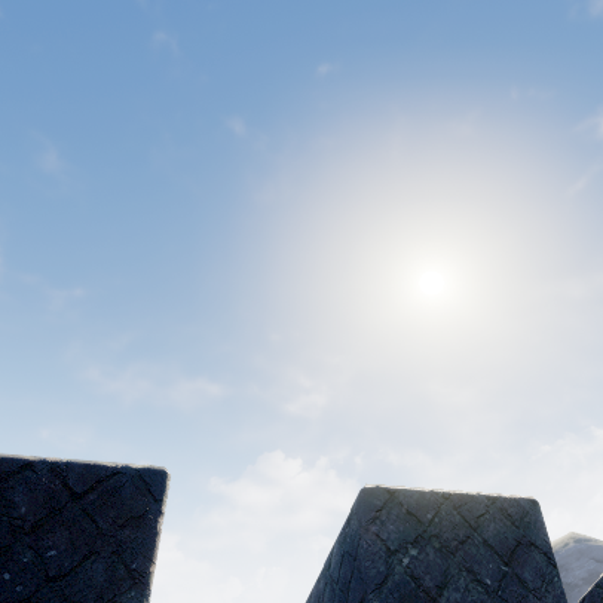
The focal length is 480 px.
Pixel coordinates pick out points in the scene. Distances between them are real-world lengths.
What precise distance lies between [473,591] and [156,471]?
1937 millimetres

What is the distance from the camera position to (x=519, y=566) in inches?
113

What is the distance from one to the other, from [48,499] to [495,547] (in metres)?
2.56

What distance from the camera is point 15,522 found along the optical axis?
230cm

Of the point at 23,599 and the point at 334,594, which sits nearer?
the point at 23,599

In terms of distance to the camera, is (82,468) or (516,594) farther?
(516,594)

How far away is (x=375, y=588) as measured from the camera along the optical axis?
258 cm

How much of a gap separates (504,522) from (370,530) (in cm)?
97

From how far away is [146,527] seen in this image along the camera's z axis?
2.42 meters

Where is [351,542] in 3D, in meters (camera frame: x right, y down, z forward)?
(0.32, 1.50, 2.90)

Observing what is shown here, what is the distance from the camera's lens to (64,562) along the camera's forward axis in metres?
2.25

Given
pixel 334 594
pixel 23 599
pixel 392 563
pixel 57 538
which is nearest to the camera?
pixel 23 599

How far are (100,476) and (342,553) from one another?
1545 mm

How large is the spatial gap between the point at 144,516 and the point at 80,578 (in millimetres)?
351

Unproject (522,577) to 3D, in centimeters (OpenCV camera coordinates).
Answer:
(138, 172, 284)

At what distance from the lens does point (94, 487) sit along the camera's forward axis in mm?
2468

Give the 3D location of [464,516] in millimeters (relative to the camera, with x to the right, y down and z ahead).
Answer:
(1056, 1388, 2969)

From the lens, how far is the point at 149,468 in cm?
261

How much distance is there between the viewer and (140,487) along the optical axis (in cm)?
253

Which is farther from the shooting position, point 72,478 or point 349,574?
point 349,574

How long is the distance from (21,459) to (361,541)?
1.87 meters

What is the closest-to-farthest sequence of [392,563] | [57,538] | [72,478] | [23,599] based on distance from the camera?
[23,599]
[57,538]
[72,478]
[392,563]

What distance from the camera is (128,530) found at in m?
2.40
